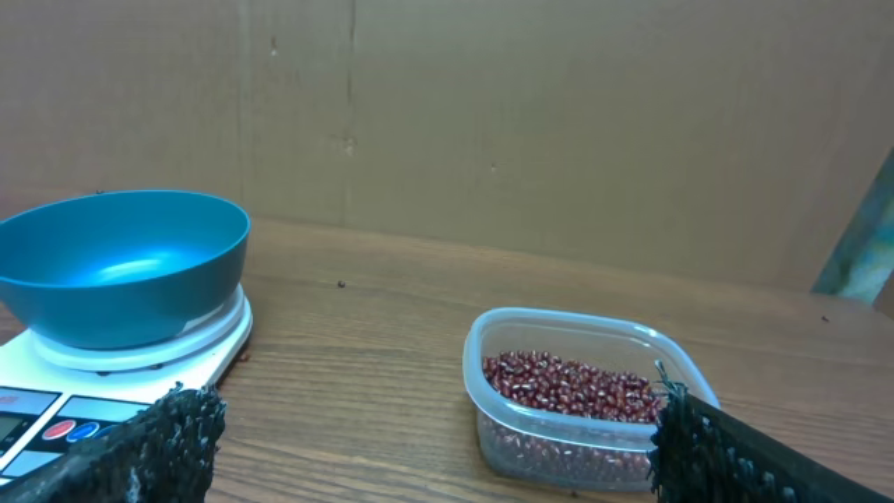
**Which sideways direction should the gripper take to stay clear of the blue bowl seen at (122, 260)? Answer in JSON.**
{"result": "right"}

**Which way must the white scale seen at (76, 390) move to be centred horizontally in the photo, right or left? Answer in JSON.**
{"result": "right"}

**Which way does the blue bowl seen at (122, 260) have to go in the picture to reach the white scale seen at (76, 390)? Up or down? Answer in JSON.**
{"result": "down"}

